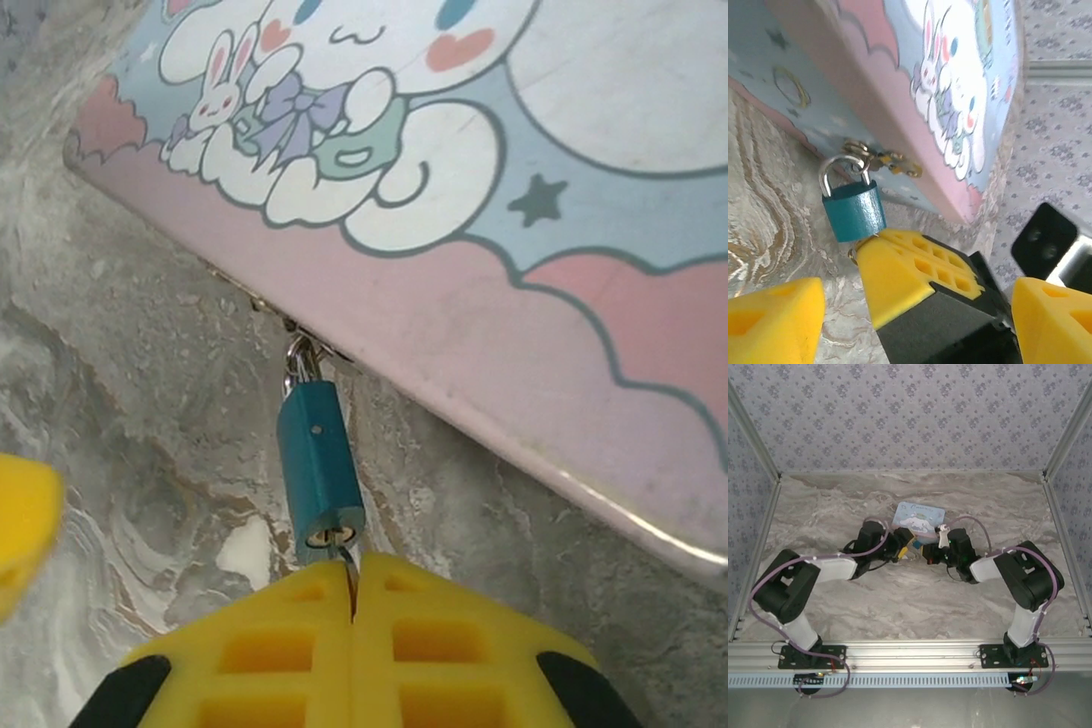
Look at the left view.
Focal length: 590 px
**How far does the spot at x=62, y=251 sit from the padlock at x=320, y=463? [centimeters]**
It comes to 27.6 centimeters.

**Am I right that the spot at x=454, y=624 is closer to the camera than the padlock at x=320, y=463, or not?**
yes

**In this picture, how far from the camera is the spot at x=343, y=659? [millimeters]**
I'd say 63 millimeters.

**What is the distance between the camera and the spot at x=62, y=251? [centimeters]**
It's about 31.0 centimeters away.

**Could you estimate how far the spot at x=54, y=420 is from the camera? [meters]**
It's 0.245 meters away.

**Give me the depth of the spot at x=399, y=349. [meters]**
Around 0.062 meters.

